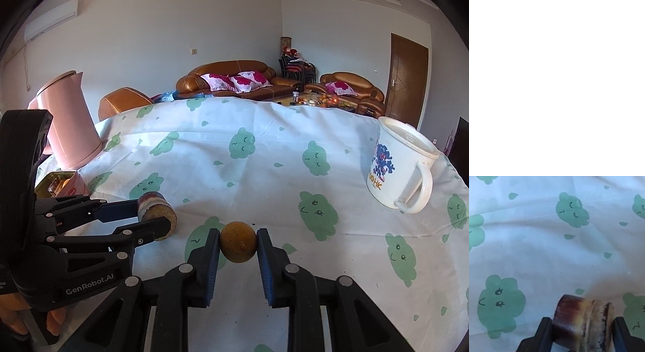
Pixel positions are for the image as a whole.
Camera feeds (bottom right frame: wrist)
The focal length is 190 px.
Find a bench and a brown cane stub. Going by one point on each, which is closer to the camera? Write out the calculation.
Bench: pixel (532, 235), depth ≈ 21.3 cm
Brown cane stub: pixel (584, 328), depth ≈ 10.4 cm
Comparison: 10.4 < 21.3
Closer: brown cane stub
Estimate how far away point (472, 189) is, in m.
0.222
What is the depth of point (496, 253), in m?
0.194
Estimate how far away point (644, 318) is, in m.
0.149
